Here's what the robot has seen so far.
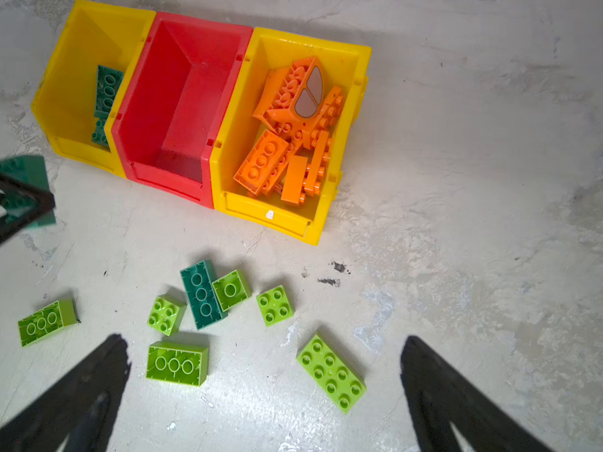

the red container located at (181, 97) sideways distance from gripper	left: 11 centimeters
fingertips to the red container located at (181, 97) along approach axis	34 centimeters
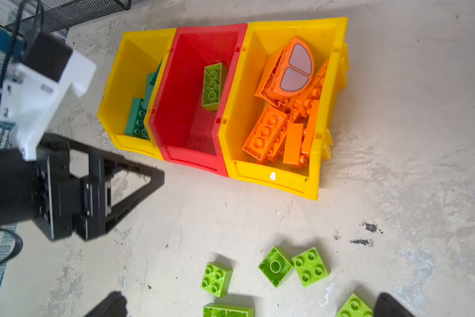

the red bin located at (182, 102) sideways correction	left: 10 centimeters
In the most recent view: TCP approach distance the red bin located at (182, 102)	33 centimeters
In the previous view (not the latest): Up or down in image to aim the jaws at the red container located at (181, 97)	up
